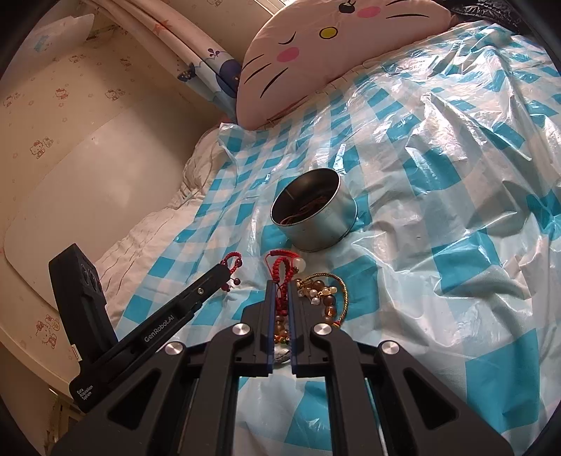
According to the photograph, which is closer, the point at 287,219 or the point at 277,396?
the point at 277,396

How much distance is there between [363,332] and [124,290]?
468 millimetres

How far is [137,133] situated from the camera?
0.820 meters

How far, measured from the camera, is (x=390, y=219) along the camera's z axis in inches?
7.79

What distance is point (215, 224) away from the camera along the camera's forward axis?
1.660 feet

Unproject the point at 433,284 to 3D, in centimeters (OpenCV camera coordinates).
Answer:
(11.0, 3.6, 12.5)

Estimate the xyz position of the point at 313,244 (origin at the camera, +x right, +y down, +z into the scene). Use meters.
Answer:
(0.037, 0.010, 0.246)

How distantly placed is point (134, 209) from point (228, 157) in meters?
0.462

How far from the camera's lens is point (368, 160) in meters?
0.275

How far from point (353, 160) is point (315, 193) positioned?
3.41 inches

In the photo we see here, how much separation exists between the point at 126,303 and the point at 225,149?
58.0 cm

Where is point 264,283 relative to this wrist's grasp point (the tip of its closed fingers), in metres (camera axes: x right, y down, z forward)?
(-0.024, 0.026, 0.144)

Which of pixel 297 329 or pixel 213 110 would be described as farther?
pixel 213 110

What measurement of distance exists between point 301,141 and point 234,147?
35.3cm

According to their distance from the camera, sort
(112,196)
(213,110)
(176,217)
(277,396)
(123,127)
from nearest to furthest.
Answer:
(277,396) < (176,217) < (112,196) < (123,127) < (213,110)

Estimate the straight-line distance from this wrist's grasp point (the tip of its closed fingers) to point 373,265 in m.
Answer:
0.093

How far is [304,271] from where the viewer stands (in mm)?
239

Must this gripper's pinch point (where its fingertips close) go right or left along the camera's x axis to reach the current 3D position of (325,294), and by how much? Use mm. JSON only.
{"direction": "right", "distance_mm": 39}

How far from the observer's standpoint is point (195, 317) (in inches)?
11.97

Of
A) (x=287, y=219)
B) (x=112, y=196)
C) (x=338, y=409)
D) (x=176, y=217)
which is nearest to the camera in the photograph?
(x=338, y=409)

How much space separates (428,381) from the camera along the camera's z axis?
1.73 inches

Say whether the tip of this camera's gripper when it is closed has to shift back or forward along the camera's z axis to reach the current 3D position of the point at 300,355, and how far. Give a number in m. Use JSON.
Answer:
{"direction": "back", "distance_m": 0.062}

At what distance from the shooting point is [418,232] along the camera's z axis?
16.7 centimetres

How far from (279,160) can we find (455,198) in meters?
0.485

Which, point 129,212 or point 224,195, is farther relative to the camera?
point 129,212

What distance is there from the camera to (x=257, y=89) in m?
0.764

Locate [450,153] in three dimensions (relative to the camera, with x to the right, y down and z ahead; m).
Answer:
(0.179, -0.087, 0.164)
